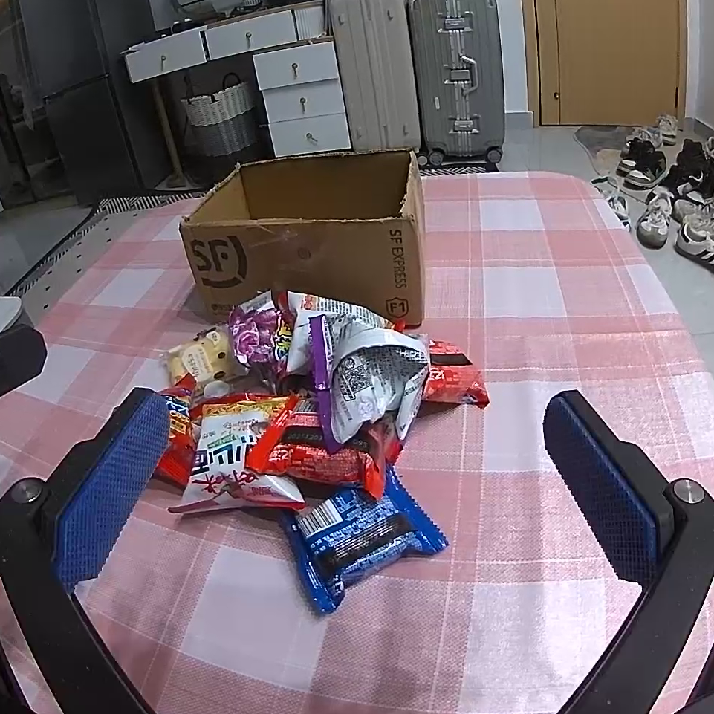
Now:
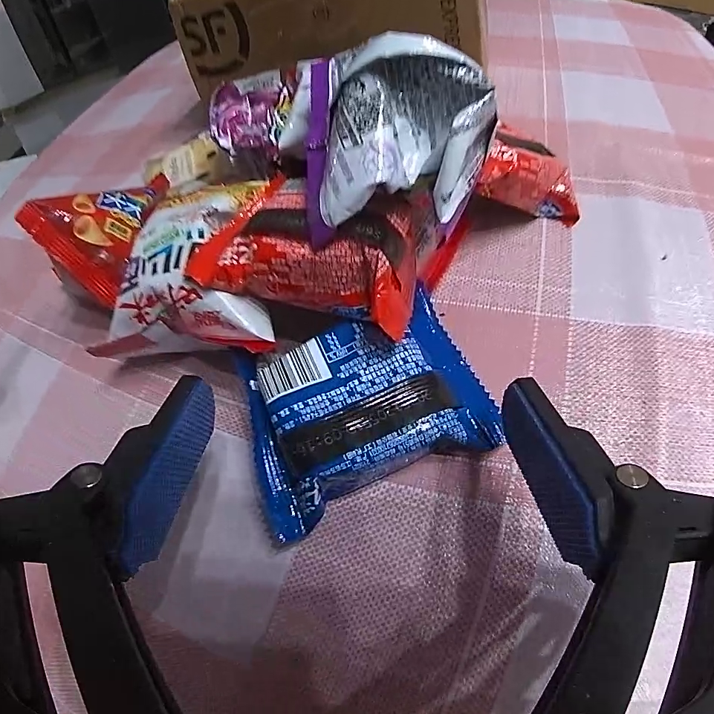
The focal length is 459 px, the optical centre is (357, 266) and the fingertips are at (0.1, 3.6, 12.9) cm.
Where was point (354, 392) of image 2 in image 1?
[357, 528]
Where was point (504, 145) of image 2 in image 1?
[436, 368]
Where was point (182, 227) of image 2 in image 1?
[236, 433]
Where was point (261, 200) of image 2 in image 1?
[284, 414]
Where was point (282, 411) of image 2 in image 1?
[317, 541]
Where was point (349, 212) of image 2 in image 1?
[350, 436]
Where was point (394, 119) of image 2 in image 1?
[371, 379]
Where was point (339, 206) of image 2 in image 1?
[344, 432]
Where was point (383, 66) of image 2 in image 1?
[365, 351]
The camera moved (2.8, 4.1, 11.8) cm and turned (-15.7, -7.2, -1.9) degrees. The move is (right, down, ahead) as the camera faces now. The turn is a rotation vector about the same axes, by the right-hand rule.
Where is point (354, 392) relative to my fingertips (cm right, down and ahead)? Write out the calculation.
Match in image 1: (357, 528)
Lens distortion: significant, but it mostly cancels in the depth
Corrected for the turn = (357, 528) rotated by (15.7, 7.2, 1.9) degrees = (406, 382)
Parallax in x = 406 - 354 = 52 px
Pixels from centre = 406 - 357 = 49 px
Depth = (focal length * move right - pixels from centre * move ahead) / parallax = (459 * 2.8 - 49 * 11.8) / 52 = (1285.2 - 578.2) / 52 = 707 / 52 = 13.6 cm
Right of the camera = (x - centre x) * depth / focal length = (354 - 357) * 13.6 / 459 = -0.1 cm
Down from the camera = (y - centre y) * depth / focal length = (392 - 266) * 13.6 / 459 = 3.7 cm
From the fingertips = (right, down, depth) - fingertips = (-0.1, 3.7, 13.6) - (0.1, 3.6, 12.9) = (-0.2, 0.1, 0.7) cm
Between the fingers? maybe
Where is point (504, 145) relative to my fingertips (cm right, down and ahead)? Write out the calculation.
Match in image 1: (436, 368)
Lens distortion: too large to triangulate
Estimated depth: about 19.3 cm
Right of the camera: about 6.6 cm
Down from the camera: about -5.4 cm
From the fingertips = (right, down, depth) - fingertips = (6.6, -5.4, 19.3) - (0.1, 3.6, 12.9) = (6.5, -9.0, 6.4) cm
Between the fingers? no
